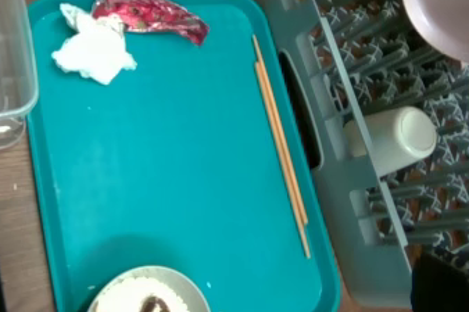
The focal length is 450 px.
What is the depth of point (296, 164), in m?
0.546
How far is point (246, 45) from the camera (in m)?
0.574
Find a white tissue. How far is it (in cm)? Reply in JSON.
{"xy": [92, 54], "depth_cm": 46.9}
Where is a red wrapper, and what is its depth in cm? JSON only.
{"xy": [150, 14], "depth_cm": 51.3}
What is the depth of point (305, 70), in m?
0.538
